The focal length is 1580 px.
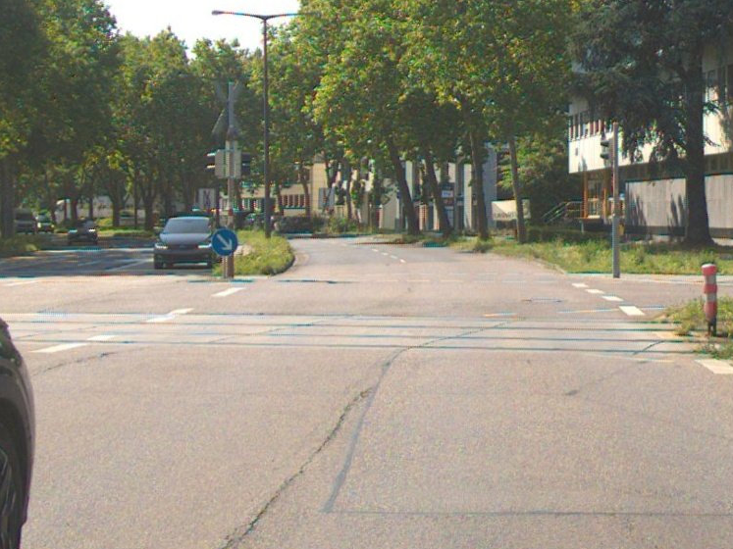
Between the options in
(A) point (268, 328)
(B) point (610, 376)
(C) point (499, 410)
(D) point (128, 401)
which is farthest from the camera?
(A) point (268, 328)

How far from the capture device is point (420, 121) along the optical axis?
79175mm

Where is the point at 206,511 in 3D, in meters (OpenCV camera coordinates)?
(-0.79, 1.12, 8.13)

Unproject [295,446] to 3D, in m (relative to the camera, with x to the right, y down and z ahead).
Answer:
(-0.44, 1.04, 10.28)

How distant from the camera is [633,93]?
56.7 meters

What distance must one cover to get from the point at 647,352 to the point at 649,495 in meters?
8.48

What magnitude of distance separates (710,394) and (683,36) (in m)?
46.0

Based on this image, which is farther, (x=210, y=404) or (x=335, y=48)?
(x=335, y=48)

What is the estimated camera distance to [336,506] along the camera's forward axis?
8.20 metres

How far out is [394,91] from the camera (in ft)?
260

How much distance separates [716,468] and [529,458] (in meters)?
1.12

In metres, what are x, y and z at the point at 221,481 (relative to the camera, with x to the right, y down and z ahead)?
(-0.80, 1.09, 9.02)

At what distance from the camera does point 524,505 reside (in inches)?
319

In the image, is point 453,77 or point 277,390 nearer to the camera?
point 277,390

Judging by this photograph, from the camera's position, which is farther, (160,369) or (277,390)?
(160,369)

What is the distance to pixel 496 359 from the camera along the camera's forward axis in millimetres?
15719

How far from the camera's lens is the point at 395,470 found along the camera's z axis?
930 cm

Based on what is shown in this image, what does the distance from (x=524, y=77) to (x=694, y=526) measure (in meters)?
49.7

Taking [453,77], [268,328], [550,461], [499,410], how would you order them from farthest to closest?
[453,77] > [268,328] > [499,410] > [550,461]

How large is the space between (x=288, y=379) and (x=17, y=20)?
139 feet

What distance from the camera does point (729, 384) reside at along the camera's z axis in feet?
43.1

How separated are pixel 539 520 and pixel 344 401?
4.69 m

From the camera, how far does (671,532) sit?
7447 mm
